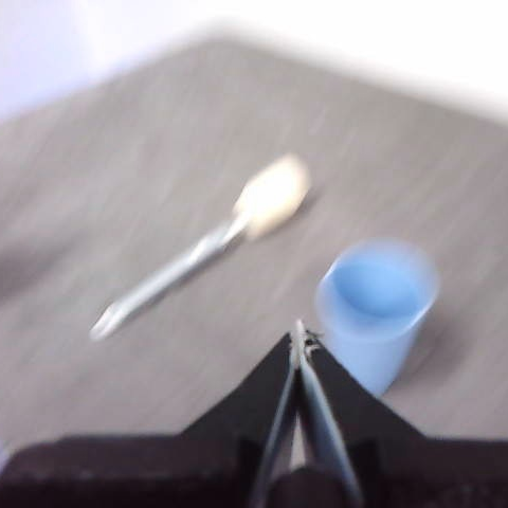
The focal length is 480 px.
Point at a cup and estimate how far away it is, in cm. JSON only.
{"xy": [377, 293], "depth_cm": 40.9}
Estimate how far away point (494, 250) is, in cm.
54.8
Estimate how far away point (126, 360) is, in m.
0.45
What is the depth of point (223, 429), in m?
0.08
